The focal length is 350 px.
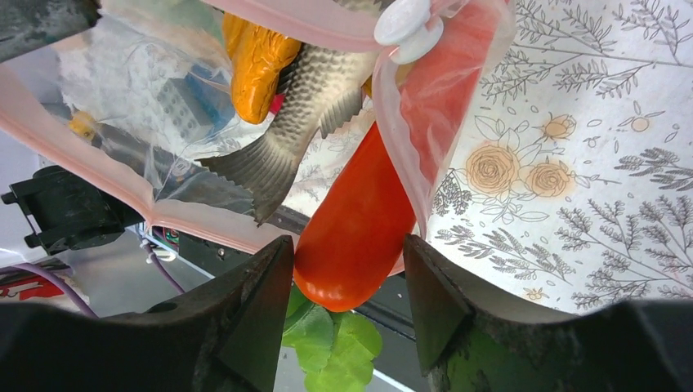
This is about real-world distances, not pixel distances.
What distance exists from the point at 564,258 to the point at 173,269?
48.9cm

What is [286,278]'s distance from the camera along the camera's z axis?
0.13m

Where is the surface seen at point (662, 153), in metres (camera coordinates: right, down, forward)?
(0.207, -0.031, 0.232)

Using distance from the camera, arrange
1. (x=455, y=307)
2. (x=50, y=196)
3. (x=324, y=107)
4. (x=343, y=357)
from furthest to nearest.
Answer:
(x=50, y=196), (x=343, y=357), (x=324, y=107), (x=455, y=307)

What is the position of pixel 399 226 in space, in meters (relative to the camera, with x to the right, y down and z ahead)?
(0.020, 0.011, 0.145)

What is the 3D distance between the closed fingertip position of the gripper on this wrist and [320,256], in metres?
0.02

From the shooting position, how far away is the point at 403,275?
1.123 feet

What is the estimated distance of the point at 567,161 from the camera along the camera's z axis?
0.844 feet

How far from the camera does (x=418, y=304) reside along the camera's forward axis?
12.1 cm

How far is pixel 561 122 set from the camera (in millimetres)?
253

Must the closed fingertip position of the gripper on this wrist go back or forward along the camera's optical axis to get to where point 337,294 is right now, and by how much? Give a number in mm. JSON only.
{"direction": "back", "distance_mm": 20}

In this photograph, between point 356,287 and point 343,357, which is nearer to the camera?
point 356,287

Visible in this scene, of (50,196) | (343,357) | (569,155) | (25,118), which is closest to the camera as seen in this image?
(25,118)

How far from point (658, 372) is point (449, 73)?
0.14 m

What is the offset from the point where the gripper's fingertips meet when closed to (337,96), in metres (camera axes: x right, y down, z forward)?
(-0.005, -0.065, 0.010)

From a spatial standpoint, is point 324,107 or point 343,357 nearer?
point 324,107

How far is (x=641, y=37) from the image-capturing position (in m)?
0.22

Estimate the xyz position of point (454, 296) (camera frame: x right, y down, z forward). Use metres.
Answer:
(0.024, 0.022, 0.082)

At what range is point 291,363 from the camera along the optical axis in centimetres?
43.7

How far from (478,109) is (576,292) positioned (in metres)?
0.16

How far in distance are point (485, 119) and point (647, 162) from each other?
11.0 cm

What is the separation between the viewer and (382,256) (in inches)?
5.46

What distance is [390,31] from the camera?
0.12m

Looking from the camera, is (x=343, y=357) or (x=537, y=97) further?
(x=537, y=97)

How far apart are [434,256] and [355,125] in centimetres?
22.9

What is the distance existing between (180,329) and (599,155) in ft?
0.94

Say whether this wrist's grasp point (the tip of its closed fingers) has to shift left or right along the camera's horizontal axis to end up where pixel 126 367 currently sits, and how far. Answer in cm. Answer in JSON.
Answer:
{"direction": "left", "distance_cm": 2.9}
